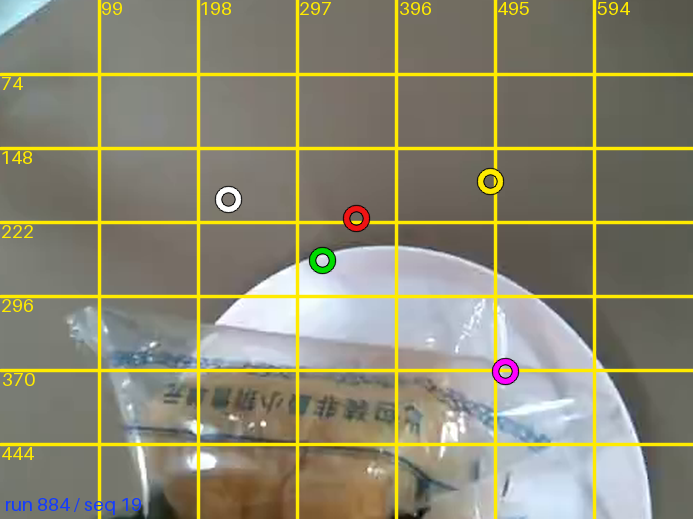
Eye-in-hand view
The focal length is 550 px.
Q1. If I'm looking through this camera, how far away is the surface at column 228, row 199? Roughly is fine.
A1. Roughly 25 cm

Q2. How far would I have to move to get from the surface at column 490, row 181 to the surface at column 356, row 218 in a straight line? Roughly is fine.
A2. Roughly 6 cm

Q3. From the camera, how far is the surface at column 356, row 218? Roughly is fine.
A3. Roughly 24 cm

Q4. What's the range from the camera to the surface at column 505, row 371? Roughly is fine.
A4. Roughly 20 cm

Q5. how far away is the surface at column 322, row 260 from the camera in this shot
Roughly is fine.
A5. Roughly 22 cm

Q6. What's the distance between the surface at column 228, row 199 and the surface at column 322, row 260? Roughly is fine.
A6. Roughly 6 cm

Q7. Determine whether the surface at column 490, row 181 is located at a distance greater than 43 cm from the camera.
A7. Nope

